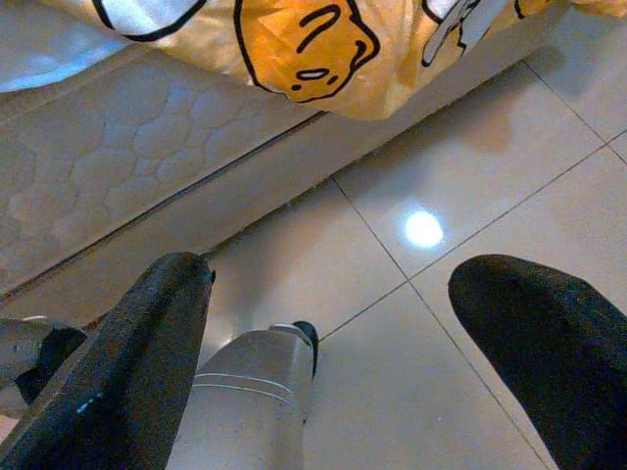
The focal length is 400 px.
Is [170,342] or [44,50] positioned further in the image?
[44,50]

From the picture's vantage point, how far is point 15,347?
0.383m

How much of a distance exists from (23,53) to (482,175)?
2.554 feet

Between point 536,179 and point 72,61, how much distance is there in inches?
32.82

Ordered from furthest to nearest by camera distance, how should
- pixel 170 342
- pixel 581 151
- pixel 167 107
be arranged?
1. pixel 581 151
2. pixel 167 107
3. pixel 170 342

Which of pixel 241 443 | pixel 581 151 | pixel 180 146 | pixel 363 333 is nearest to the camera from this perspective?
pixel 241 443

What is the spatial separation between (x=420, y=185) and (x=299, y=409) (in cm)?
66.8

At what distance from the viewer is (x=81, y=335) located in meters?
0.461

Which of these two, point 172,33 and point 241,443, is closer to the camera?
point 241,443

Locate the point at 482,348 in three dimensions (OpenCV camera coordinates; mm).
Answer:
(41, 28, 95)

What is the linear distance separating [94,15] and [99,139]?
119mm

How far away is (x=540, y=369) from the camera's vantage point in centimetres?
7.4

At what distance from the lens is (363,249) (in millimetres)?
769

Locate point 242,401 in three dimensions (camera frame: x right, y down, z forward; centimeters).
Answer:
(-3.2, 7.8, 18.0)

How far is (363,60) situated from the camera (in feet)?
1.225

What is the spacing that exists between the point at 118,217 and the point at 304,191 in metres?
0.364

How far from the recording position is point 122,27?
283mm

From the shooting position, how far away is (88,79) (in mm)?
308

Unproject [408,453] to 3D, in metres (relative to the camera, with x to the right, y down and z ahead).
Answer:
(0.160, 0.378, 0.673)

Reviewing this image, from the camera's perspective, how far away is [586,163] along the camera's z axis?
32.97 inches

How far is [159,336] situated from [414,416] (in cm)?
71.9

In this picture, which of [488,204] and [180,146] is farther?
[488,204]

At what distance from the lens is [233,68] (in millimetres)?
351
